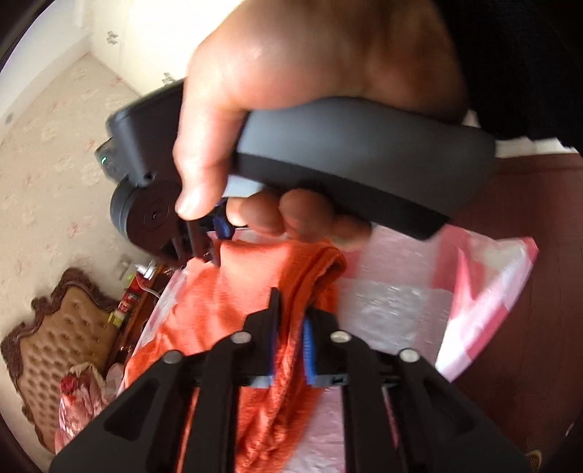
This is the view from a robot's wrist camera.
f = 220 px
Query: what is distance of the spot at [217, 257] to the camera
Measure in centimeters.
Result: 20.7 cm.
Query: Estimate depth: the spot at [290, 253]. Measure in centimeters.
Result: 13.8 cm.
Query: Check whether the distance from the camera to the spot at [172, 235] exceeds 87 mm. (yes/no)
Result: Yes.
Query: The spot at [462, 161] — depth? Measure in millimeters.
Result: 41 mm.
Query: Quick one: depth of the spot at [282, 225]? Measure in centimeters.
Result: 8.0 cm.
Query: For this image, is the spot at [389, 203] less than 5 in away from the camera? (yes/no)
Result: Yes.
